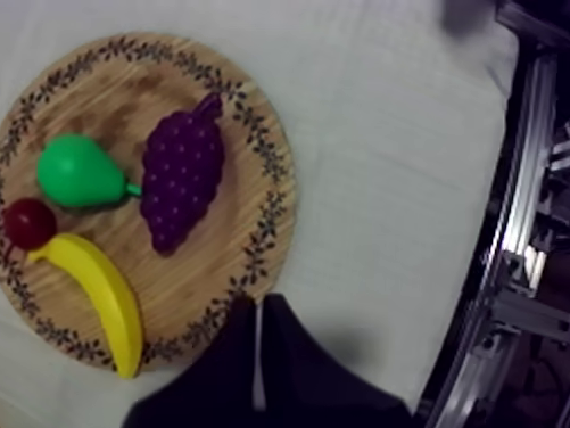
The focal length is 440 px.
From the surface at x=200, y=243 to the surface at x=67, y=178 it is 13.2 cm.
The surface at x=551, y=82 has a depth from the camera of 39.7 cm.
Along the camera's viewing axis, the surface at x=200, y=243 is 39.1 cm out.
The camera is separated from the surface at x=108, y=155 by 39.9 cm.
The surface at x=261, y=54 is at a depth of 40.5 cm.
The additional distance from the camera to the surface at x=481, y=64, beyond the surface at x=67, y=178, is 6.3 cm.
The estimated depth of the surface at x=50, y=311 from the camera is 38.2 cm.
A string stretched from the surface at x=108, y=155 to the surface at x=261, y=54 would measure 17.7 cm.
